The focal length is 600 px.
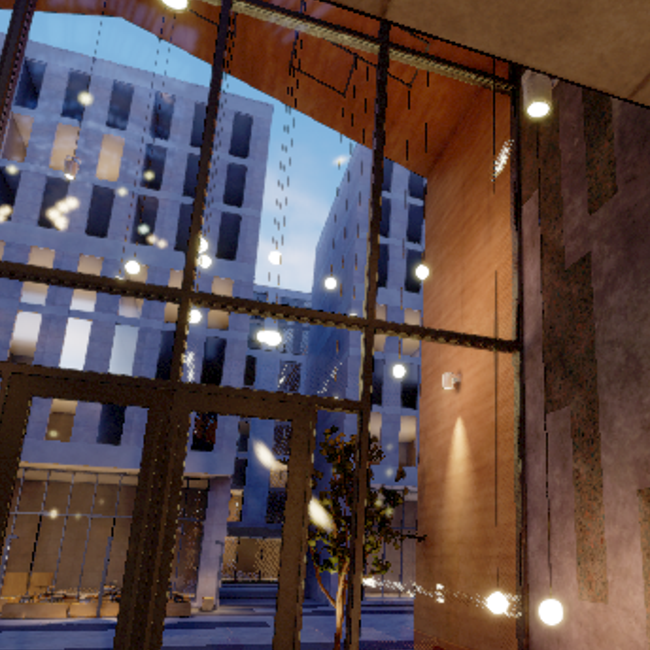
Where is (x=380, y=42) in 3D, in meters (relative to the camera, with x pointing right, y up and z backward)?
(0.83, 3.71, -8.53)

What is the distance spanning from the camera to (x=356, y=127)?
40.9 ft

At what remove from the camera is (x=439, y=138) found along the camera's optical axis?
11.8 m

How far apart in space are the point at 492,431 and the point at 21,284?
2807cm

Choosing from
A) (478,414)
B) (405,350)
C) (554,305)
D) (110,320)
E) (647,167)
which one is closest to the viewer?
(647,167)

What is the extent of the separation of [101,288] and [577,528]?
5423mm

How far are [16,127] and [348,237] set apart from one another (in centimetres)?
1734

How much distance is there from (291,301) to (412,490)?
33.3m

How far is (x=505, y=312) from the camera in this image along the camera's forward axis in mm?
8070

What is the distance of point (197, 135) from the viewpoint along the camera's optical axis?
38.9 meters

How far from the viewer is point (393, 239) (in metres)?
35.7

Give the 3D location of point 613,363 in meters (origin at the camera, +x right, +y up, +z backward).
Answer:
(2.80, -0.37, -5.48)

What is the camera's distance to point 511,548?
685 cm

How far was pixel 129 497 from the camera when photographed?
1409 inches

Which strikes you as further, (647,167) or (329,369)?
(329,369)

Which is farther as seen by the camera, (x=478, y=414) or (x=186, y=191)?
(x=186, y=191)

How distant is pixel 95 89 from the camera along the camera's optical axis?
115 feet

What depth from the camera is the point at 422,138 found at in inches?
470

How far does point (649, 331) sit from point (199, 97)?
3478 cm

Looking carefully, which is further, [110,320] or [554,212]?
[110,320]

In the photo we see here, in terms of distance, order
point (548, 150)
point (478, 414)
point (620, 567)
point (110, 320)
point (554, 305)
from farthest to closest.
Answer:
point (110, 320) > point (478, 414) > point (548, 150) > point (554, 305) > point (620, 567)

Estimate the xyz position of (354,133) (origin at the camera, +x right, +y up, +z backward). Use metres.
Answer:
(0.70, 3.75, -12.63)

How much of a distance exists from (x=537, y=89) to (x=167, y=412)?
15.0 feet
